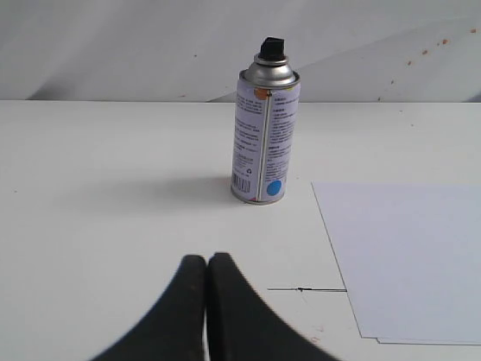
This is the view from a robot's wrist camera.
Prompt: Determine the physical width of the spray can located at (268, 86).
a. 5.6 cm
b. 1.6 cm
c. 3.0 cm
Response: a

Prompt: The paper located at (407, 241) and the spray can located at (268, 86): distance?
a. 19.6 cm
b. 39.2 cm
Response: a

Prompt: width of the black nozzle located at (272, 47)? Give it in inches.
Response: 0.8 in

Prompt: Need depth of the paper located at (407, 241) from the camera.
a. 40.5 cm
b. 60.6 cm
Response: a

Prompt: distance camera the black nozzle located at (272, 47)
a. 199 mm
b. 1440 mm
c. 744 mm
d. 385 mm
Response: d

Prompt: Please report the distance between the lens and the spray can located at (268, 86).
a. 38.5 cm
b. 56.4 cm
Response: a

